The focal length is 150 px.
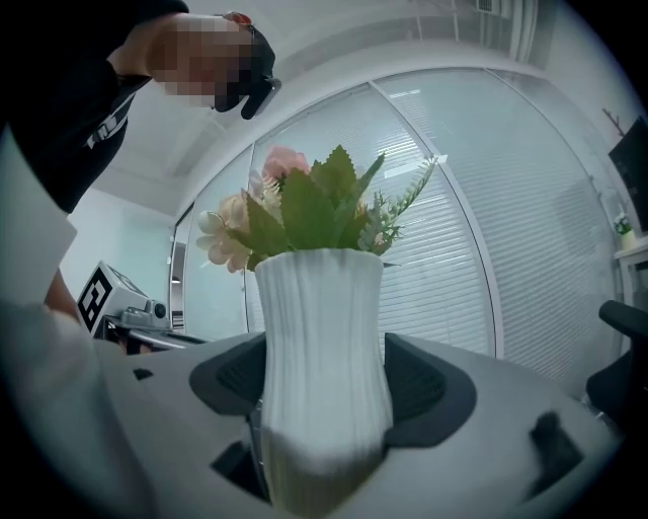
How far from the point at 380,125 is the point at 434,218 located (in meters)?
0.63

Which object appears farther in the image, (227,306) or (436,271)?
(227,306)

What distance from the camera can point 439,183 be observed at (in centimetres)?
50.6

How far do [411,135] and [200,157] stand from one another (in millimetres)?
3344

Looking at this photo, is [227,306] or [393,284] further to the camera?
[227,306]

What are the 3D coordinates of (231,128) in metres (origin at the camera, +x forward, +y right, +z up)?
(1.660, -1.399, 1.946)

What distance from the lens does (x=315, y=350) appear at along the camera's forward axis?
0.05 meters

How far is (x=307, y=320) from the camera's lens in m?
0.06

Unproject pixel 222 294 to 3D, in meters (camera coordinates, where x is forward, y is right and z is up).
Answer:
(0.937, -0.716, -0.253)

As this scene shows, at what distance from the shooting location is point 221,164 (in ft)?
4.66

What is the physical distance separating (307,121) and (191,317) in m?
1.99

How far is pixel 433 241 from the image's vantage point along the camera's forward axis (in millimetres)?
497

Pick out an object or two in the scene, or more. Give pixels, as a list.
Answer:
- vase (319,366)

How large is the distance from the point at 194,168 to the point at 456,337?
3825 millimetres

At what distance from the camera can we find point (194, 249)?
127.3 cm

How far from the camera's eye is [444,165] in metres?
0.49

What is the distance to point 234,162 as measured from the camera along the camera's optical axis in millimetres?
1260
